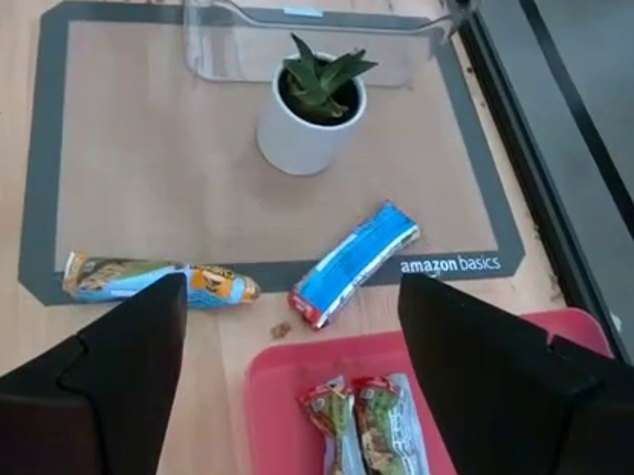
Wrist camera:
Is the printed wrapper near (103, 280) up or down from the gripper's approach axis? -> down
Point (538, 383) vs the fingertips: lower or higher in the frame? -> lower
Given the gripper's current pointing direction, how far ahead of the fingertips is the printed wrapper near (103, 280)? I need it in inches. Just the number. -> 8.0
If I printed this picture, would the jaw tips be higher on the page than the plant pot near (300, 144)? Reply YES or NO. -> NO
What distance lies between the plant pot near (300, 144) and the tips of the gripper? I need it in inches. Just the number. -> 11.4
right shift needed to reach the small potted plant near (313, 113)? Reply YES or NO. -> YES
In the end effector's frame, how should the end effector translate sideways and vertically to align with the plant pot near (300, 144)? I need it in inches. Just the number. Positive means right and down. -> 1.2, 1.3
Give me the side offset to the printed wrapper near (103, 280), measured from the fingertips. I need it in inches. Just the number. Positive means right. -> -4.3
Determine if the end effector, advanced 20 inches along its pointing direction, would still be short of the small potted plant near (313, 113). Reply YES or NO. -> NO
